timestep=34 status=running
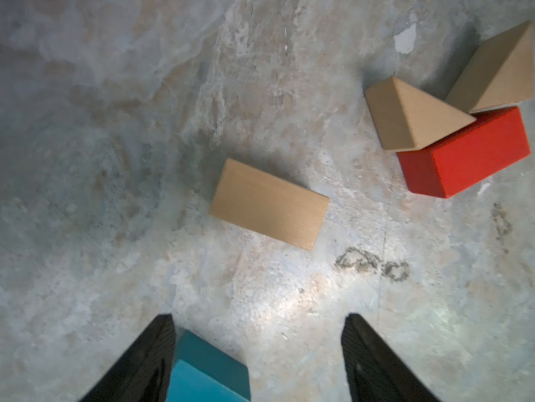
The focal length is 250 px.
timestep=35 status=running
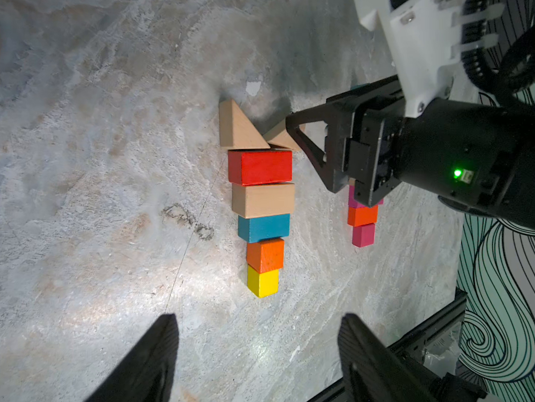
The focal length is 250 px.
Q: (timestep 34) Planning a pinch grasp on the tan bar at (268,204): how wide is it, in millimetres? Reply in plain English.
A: That'd be about 29 millimeters.
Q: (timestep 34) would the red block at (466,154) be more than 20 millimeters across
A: yes
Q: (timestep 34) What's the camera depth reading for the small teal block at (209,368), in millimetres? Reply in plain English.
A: 144 millimeters.
